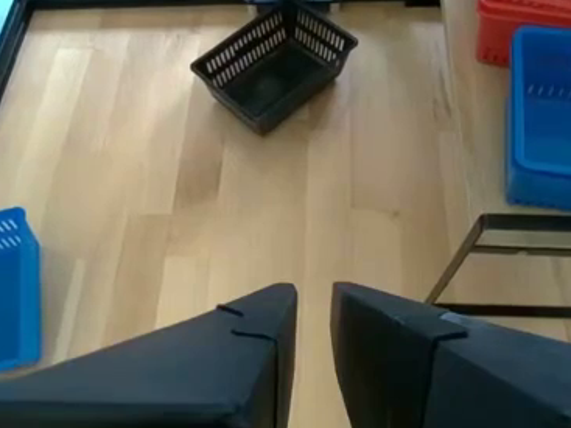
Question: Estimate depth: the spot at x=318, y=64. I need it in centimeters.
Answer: 64.5 cm.

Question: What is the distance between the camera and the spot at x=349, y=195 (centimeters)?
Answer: 55.2 cm.

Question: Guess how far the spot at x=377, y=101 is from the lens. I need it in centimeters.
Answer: 61.6 cm.

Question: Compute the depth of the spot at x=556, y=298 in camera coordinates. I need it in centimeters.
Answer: 49.3 cm.

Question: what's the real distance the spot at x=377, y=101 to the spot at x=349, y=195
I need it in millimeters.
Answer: 139 mm.

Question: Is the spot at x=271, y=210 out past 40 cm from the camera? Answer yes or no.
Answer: Yes.

